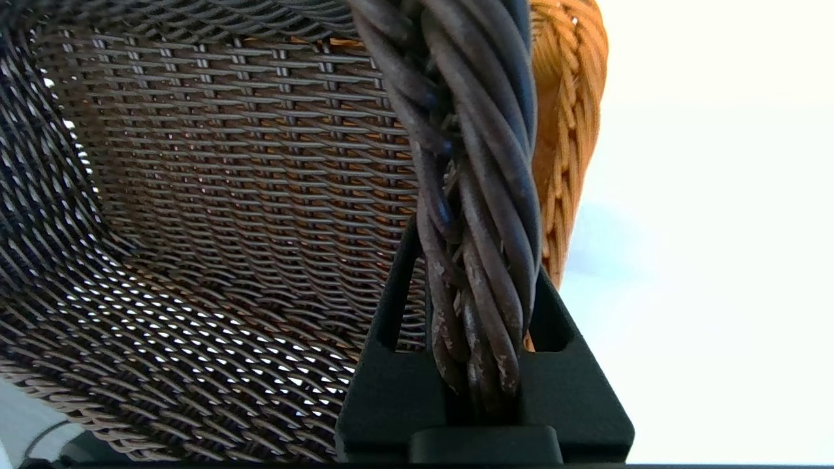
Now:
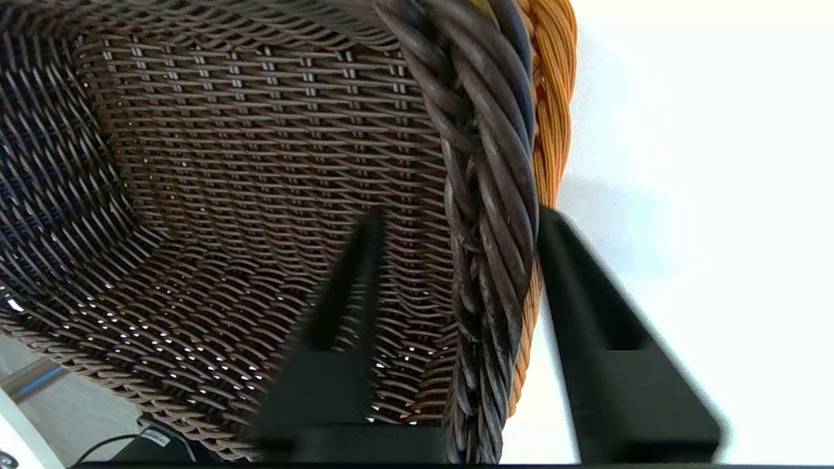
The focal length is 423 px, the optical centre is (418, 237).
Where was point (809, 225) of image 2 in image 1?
[769, 255]
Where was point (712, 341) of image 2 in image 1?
[682, 355]
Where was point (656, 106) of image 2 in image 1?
[649, 139]
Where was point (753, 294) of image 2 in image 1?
[720, 313]
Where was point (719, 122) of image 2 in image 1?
[700, 158]
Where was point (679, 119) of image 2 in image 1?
[667, 153]
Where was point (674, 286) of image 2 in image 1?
[653, 301]
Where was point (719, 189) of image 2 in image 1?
[697, 217]
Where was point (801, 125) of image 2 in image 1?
[766, 168]
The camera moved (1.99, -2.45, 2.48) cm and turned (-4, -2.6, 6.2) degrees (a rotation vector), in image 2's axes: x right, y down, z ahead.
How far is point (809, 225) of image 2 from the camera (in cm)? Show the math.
In image 1: (769, 255)
Lens distortion: small
Without the rotation = (769, 255) rotated by (4, 2.6, -6.2) degrees = (802, 185)
Parallax in y = 185 - 225 = -40 px
Pixels from centre = 185 - 237 = -52 px
Depth = (focal length * move down - pixels from centre * move ahead) / parallax = (423 * (-2.45) - (-52) * 2.48) / (-40) = (-1036.35 - (-128.96)) / (-40) = -907.39 / (-40) = 22.7 cm
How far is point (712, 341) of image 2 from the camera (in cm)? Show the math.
In image 1: (682, 355)
Lens distortion: small
Without the rotation = (682, 355) rotated by (4, 2.6, -6.2) degrees = (715, 296)
Parallax in y = 296 - 341 = -45 px
Pixels from centre = 296 - 237 = 59 px
Depth = (focal length * move down - pixels from centre * move ahead) / parallax = (423 * (-2.45) - 59 * 2.48) / (-45) = (-1036.35 - 146.32) / (-45) = -1182.67 / (-45) = 26.3 cm
